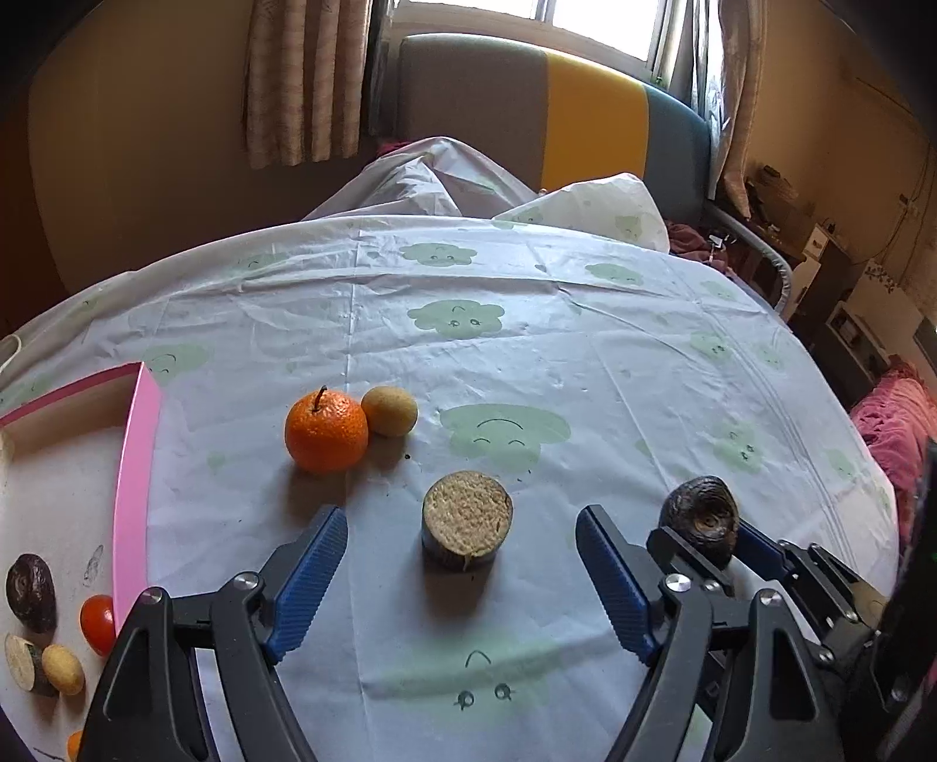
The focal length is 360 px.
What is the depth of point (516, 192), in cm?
59.7
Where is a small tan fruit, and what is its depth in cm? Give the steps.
Position in the image: (390, 411)
Endpoints: (389, 385), (389, 438)
Size in the image = 438 - 385 = 53 px
Real size ≈ 2.5 cm
Depth = focal length * real size / size in the image = 360 * 2.5 / 53 = 17.0 cm
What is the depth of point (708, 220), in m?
1.014
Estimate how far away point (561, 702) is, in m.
0.102
